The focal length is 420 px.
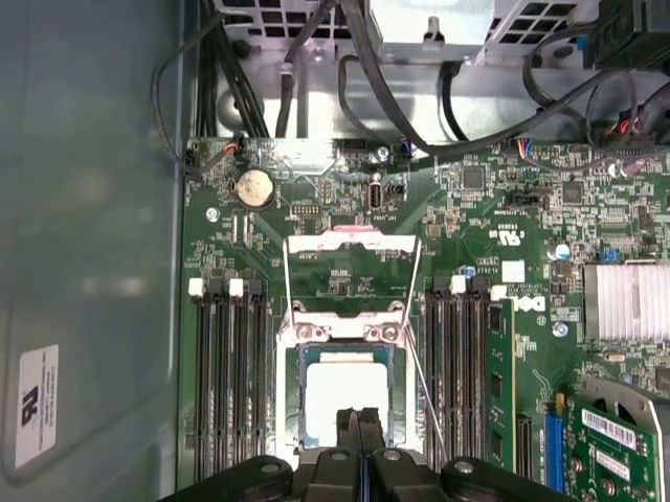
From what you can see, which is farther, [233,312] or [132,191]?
[233,312]

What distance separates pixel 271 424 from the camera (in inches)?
8.78

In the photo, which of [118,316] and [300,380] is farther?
[300,380]

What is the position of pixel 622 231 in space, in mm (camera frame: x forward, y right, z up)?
(237, 167, 14)

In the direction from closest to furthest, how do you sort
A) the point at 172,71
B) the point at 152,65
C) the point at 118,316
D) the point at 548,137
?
the point at 118,316
the point at 152,65
the point at 172,71
the point at 548,137

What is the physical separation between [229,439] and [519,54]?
0.933 feet

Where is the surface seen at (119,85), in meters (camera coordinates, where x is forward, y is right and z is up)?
(0.163, -0.084, 0.067)

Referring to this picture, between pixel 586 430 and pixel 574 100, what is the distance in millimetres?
181

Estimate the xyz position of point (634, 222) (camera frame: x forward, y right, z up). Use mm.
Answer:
(238, 175, 19)

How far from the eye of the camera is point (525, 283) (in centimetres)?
23.4

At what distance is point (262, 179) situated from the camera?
226 millimetres

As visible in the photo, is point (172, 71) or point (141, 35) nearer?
point (141, 35)

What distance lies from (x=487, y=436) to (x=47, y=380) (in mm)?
206

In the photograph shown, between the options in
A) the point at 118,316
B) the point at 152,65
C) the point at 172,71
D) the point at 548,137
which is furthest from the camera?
the point at 548,137

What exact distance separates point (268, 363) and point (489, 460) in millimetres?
129

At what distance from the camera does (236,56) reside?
0.244 metres

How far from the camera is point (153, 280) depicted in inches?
7.77

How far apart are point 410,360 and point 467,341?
3.2 cm

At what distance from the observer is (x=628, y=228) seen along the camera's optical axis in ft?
0.779

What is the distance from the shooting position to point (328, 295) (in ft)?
0.754

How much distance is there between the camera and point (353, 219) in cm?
23.3

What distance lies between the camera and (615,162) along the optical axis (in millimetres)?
240

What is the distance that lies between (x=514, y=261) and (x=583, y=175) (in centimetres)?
6.6
